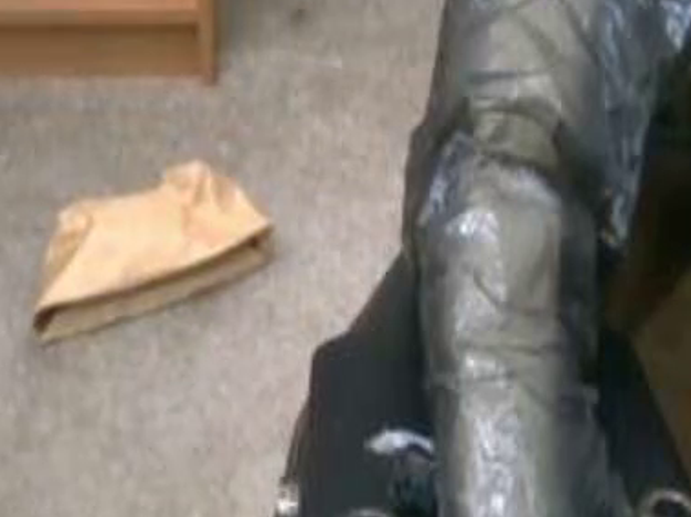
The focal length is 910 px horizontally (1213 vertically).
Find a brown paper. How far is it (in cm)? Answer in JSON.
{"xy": [138, 254], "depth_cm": 72.1}
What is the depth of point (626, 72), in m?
0.13
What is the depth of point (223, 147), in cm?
87.5
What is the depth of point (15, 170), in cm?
84.6
